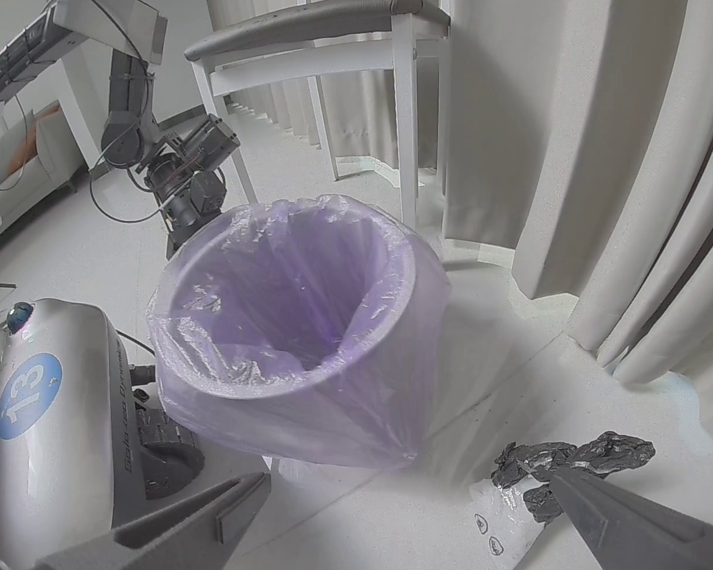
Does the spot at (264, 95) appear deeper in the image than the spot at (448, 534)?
Yes.
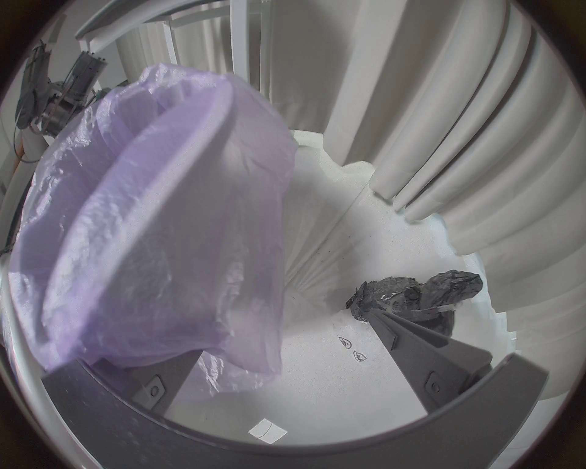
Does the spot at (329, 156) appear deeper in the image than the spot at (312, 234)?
Yes.
